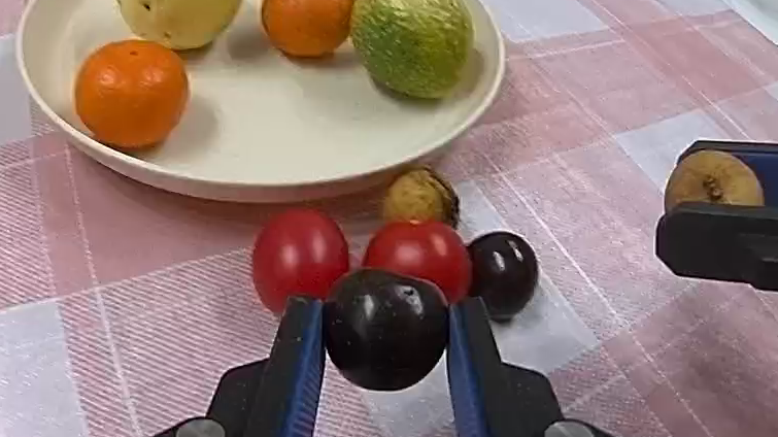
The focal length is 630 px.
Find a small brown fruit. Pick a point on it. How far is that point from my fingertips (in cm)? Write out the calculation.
Where the fingertips would meet: at (384, 313), depth ≈ 13.1 cm
Small brown fruit: at (418, 198), depth ≈ 18.9 cm
Ahead = object depth - fingertip depth = 18.9 - 13.1 = 5.8 cm
Right of the fingertips ≈ 1.0 cm
Down from the fingertips ≈ -2.0 cm
Straight-line distance = sqrt(ahead^2 + right^2 + down^2) = sqrt(5.8^2 + 1.0^2 + (-2.0)^2) = 6.2 cm
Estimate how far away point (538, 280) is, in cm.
18.4
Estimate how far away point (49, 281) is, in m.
0.170
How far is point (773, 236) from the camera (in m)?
0.120
